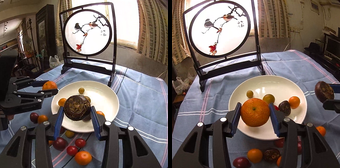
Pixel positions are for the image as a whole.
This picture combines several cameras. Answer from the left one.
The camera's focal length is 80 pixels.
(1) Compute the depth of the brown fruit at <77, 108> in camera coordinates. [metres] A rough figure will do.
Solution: approx. 0.11 metres
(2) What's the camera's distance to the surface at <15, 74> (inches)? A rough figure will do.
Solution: approx. 98 inches
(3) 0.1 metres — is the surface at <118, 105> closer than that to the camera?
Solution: no
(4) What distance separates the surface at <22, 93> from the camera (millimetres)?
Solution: approx. 120 millimetres
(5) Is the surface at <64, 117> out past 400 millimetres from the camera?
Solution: no
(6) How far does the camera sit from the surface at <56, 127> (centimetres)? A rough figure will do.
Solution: approx. 7 centimetres
